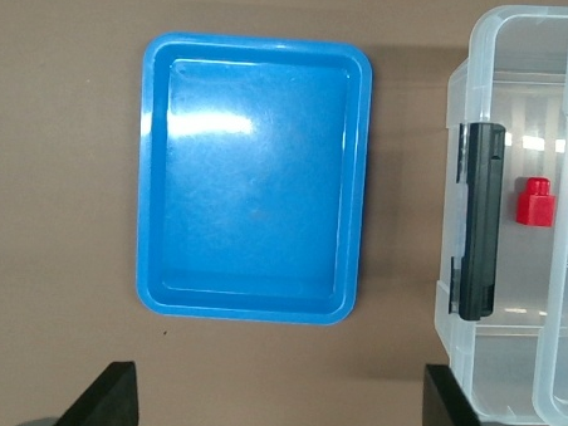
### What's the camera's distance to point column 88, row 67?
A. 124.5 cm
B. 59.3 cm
B

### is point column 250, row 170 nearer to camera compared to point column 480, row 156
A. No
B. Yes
A

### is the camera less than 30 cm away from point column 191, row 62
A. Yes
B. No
B

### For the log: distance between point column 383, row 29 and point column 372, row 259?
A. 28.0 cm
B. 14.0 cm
A

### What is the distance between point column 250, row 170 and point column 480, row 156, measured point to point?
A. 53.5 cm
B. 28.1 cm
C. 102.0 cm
B

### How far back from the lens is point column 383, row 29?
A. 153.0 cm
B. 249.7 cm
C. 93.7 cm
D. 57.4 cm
D

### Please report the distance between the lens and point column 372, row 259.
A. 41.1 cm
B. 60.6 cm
B

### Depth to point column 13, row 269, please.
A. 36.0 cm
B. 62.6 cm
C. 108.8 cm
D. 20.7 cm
B

